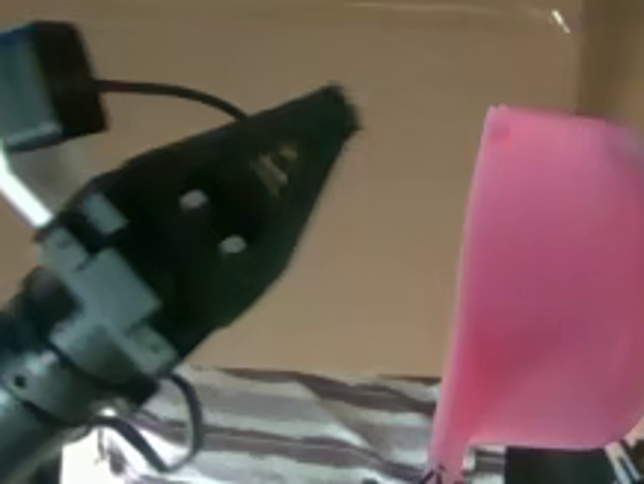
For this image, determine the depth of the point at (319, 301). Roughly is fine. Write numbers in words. One thousand fifty-nine millimetres
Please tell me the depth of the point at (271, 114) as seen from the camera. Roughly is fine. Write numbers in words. Three hundred thirty-nine millimetres
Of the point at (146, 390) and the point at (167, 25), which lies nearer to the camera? The point at (146, 390)
